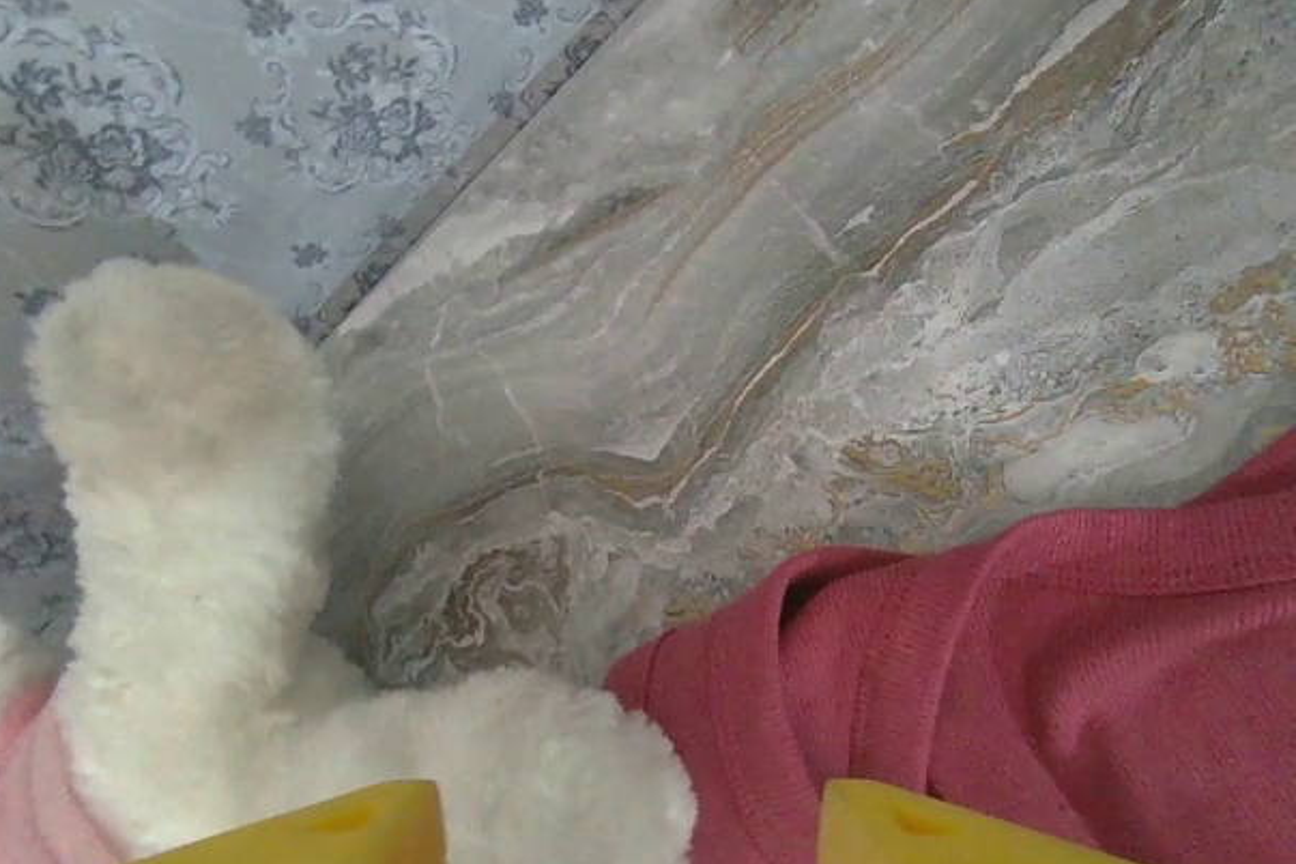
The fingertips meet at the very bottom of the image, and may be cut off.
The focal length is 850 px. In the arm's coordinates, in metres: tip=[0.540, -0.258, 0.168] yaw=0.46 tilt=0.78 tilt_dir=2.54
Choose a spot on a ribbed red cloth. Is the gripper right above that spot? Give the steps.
Ribbed red cloth: pixel (1077, 675)
Going straight down, the gripper lands at: (853, 758)
Error right in the picture ≈ 0.049 m
Error up in the picture ≈ 0.018 m
Picture right, in the arm's axes = (cos(yaw), sin(yaw)) = (cos(0.46), sin(0.46)) = (0.896, 0.444)
Picture up, in the arm's axes = (-sin(yaw), cos(yaw)) = (-0.444, 0.896)
Move = error right × picture right + error up × picture up = 0.049 × (0.896, 0.444) + 0.018 × (-0.444, 0.896) = (0.036, 0.038) m
Goal = tip + move = (0.540, -0.258) + (0.036, 0.038) = (0.576, -0.220) m
Distance to move = √(0.036² + 0.038²) = 0.052 m
Lined up (within 0.02 m)? 0.052 ≥ 0.02, so no
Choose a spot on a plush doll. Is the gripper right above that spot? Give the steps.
Plush doll: pixel (194, 714)
Going straight down, the gripper lands at: (853, 758)
Error right in the picture ≈ -0.153 m
Error up in the picture ≈ 0.010 m
Picture right, in the arm's axes = (cos(yaw), sin(yaw)) = (cos(0.46), sin(0.46)) = (0.896, 0.444)
Picture up, in the arm's axes = (-sin(yaw), cos(yaw)) = (-0.444, 0.896)
Move = error right × picture right + error up × picture up = -0.153 × (0.896, 0.444) + 0.010 × (-0.444, 0.896) = (-0.142, -0.059) m
Goal = tip + move = (0.540, -0.258) + (-0.142, -0.059) = (0.398, -0.317) m
Distance to move = √((-0.142)² + (-0.059)²) = 0.154 m
Lined up (within 0.02 m)? 0.154 ≥ 0.02, so no
